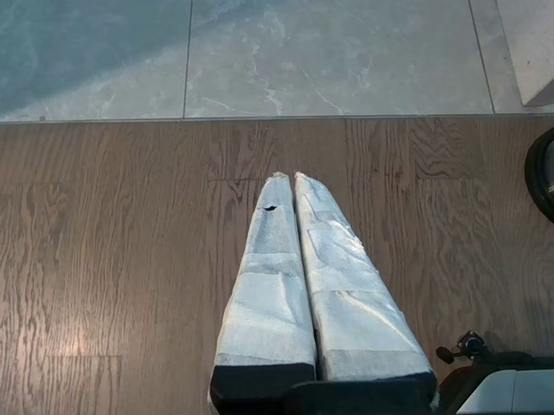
Query: How far are point (514, 167) and point (524, 167) from each other? Measure in mm.
Result: 17 mm.
Query: How far are point (435, 309) and point (96, 4) from each other? Measure in mm.
Result: 956 mm.
Query: How far are point (25, 210) and point (385, 164) from each other? Measure in mm.
Result: 683 mm.
Query: Determine whether point (71, 48) or point (25, 210) is closer to the camera.
Result: Point (25, 210).
Query: Point (514, 167): less than 500 mm from camera? Reply YES or NO.
Result: NO.
Query: Where along the depth axis is point (435, 309), counting from the camera? Measure in mm.
Result: 699 mm.
Query: checking depth order, point (96, 4) or point (385, 164) nearer the camera?
Result: Point (385, 164).
Query: Checking: how far is point (524, 167) from my camera right now? Measure in mm.
Result: 780 mm.
